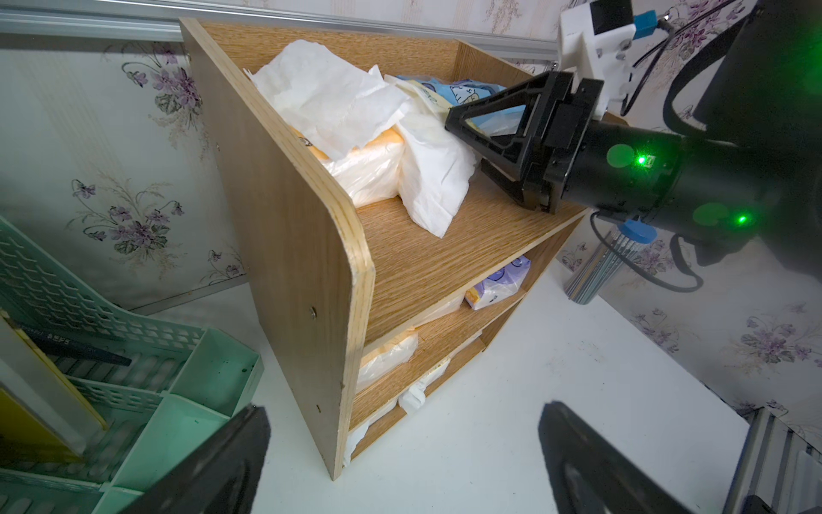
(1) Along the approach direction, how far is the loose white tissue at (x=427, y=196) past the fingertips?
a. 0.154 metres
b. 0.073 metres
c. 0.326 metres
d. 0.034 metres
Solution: a
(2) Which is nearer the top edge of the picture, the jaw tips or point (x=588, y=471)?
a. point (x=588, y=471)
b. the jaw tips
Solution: b
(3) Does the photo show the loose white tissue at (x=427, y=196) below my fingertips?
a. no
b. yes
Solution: a
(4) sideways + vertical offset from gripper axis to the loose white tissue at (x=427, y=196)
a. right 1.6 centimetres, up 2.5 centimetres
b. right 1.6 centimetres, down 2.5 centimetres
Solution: a
